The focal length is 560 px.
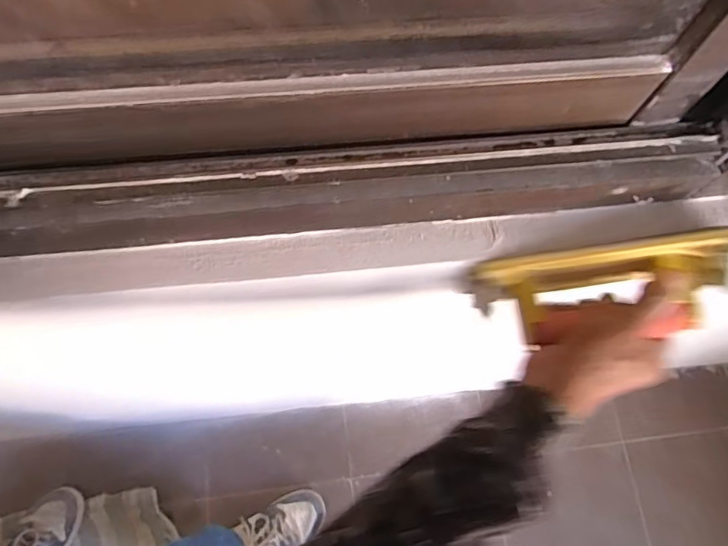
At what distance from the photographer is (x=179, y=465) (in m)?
1.232

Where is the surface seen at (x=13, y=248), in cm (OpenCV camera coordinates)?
(-23.2, -1.6, 37.3)

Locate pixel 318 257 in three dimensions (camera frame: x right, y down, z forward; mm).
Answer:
(-32, -11, 395)

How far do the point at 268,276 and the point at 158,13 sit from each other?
185 mm

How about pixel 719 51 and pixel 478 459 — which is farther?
pixel 478 459

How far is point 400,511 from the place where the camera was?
33.8cm

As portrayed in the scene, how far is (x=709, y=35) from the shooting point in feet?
0.953

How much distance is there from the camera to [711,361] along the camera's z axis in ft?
4.308

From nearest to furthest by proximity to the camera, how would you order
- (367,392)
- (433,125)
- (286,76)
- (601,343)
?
(286,76), (433,125), (601,343), (367,392)

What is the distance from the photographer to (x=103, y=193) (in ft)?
1.103

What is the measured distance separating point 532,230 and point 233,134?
221 mm

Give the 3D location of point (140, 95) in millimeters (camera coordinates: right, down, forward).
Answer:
(-117, -93, 295)

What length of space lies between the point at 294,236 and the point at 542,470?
0.224 m

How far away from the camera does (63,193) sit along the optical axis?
1.096 ft

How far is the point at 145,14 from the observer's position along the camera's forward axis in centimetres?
24.9

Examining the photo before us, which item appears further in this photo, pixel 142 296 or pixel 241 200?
pixel 142 296

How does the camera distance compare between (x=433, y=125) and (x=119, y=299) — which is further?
(x=119, y=299)

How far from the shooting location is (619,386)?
0.380 metres

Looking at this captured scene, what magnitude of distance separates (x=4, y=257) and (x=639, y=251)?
17.38 inches

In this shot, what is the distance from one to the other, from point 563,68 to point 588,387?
0.661 ft

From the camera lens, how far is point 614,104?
347mm

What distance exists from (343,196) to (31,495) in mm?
1184

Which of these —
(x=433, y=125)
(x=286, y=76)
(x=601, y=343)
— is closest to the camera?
(x=286, y=76)
